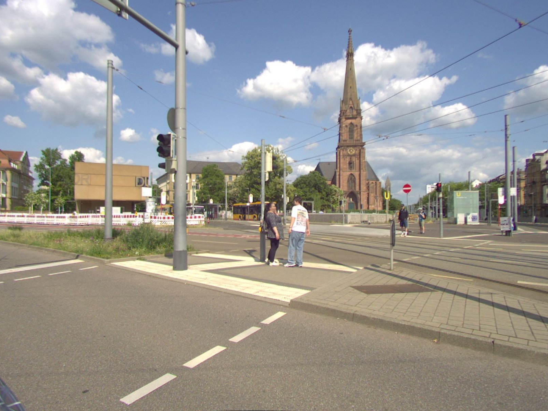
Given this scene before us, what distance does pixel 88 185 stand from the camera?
1696 inches

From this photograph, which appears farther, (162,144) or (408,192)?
(408,192)

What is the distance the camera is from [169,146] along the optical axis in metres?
7.78

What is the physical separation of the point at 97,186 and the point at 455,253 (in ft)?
142

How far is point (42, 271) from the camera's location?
26.6 feet

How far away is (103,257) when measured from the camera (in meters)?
9.29

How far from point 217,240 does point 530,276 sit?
13.3 meters

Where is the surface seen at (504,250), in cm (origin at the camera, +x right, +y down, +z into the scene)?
(867, 166, 1335)

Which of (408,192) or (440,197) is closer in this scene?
(440,197)

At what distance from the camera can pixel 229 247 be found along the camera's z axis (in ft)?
48.3

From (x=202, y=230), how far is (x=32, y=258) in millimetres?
17363

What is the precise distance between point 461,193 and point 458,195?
0.33 metres

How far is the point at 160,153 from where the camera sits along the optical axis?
7.96 meters

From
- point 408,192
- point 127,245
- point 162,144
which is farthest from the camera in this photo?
point 408,192

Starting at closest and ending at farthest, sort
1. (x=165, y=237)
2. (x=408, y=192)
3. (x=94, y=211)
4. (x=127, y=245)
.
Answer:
(x=127, y=245)
(x=165, y=237)
(x=408, y=192)
(x=94, y=211)

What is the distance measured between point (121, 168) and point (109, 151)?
3514cm

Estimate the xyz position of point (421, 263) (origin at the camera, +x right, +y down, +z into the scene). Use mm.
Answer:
(4073, 1558, 9725)

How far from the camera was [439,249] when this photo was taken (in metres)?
13.7

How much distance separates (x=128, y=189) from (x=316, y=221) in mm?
27976

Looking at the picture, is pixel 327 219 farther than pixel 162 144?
Yes

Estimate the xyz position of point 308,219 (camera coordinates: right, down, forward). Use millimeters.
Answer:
(909, 350, 9129)

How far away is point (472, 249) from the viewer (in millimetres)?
13720

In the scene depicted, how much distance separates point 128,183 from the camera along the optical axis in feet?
148
